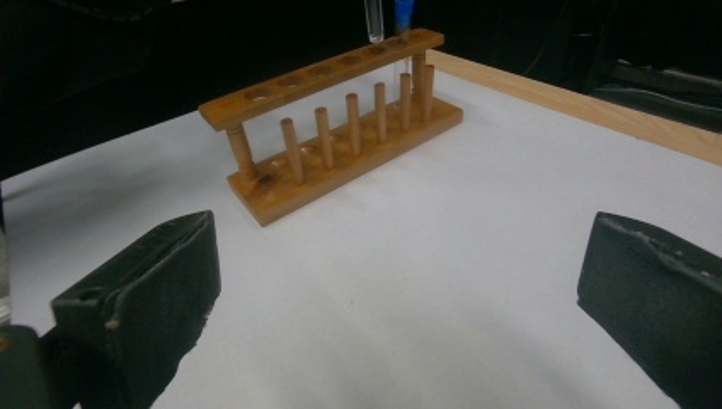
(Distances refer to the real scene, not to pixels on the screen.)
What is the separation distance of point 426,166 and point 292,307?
7.14 inches

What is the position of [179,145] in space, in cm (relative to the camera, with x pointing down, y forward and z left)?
(-6.5, 41.4, 20.2)

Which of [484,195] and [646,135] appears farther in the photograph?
[646,135]

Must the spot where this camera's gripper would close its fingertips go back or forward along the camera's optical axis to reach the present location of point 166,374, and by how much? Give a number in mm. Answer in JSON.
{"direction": "back", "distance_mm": 43}

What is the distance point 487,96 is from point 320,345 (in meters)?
0.35

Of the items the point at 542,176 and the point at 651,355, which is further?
the point at 542,176

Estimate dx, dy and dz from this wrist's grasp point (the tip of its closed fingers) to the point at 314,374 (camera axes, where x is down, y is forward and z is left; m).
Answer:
(0.089, 0.095, 0.035)

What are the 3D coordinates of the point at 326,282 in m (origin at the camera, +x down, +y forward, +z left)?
(0.054, 0.255, 0.023)

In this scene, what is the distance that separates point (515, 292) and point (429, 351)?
70mm

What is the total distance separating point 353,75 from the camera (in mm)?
321

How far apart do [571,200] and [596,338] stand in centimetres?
12.2

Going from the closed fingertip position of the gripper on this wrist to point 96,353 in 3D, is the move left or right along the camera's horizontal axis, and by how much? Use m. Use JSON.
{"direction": "left", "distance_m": 0.050}

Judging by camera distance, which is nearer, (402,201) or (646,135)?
(402,201)

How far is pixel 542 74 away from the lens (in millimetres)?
1437

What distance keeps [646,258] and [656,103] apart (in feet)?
6.51

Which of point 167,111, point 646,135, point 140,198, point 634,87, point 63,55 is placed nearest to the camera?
point 63,55

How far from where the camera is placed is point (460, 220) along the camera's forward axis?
289mm

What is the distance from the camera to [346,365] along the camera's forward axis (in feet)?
0.69

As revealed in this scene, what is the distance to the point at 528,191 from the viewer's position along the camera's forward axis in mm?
307

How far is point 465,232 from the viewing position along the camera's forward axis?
0.28 m

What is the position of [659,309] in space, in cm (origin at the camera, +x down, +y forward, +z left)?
(2.0, 6.9, -5.6)

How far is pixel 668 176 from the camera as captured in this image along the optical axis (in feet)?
1.00

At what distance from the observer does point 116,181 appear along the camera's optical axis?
0.37 m

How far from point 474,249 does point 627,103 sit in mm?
1777

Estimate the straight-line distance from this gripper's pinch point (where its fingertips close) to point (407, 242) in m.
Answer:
0.17

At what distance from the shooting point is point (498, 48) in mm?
1423

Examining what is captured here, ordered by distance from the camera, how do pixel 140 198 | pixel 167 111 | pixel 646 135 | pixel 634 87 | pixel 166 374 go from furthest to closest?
pixel 634 87
pixel 167 111
pixel 646 135
pixel 140 198
pixel 166 374
